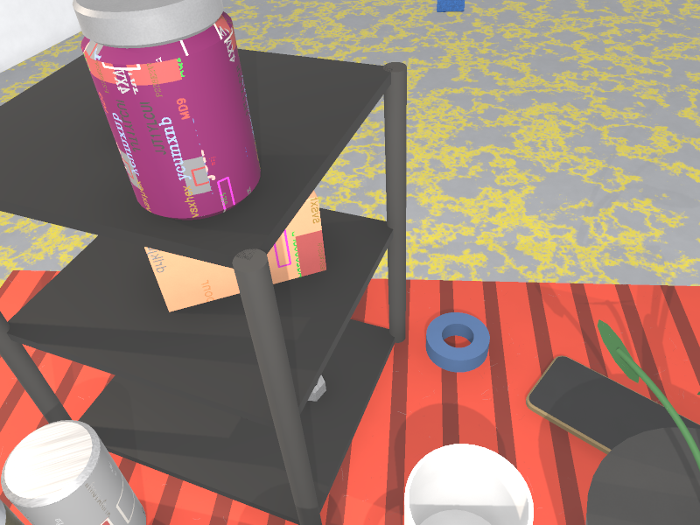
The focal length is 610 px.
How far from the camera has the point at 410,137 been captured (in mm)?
2231

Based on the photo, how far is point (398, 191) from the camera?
1.644ft

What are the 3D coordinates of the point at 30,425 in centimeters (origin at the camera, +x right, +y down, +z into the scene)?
(-30.8, 15.7, 58.4)

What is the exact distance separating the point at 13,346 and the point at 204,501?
201mm

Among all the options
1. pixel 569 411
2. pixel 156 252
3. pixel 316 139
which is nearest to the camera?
pixel 316 139

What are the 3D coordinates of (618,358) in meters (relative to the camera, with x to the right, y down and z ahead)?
(0.161, 0.058, 0.364)

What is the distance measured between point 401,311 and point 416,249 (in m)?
1.187

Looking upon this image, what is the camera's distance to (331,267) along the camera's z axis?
0.498 m

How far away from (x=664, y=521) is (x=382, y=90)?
1.056ft

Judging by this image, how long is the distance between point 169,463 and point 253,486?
81mm

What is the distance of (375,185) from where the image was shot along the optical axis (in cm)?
202.2

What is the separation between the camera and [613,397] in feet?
1.833

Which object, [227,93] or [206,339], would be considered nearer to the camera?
[227,93]

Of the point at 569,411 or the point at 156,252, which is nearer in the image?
the point at 156,252

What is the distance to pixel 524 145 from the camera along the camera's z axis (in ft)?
7.046

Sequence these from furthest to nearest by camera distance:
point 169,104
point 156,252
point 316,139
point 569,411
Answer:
point 569,411 → point 156,252 → point 316,139 → point 169,104

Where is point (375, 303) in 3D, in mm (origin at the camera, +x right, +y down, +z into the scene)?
(29, 45, 676)

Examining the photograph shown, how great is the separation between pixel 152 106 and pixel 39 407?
36.9 centimetres

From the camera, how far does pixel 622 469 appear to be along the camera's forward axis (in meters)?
0.376

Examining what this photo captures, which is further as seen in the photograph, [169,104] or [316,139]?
[316,139]

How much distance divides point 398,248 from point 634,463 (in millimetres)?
254

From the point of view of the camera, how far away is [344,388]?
583mm

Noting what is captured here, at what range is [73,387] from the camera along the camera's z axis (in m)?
0.615
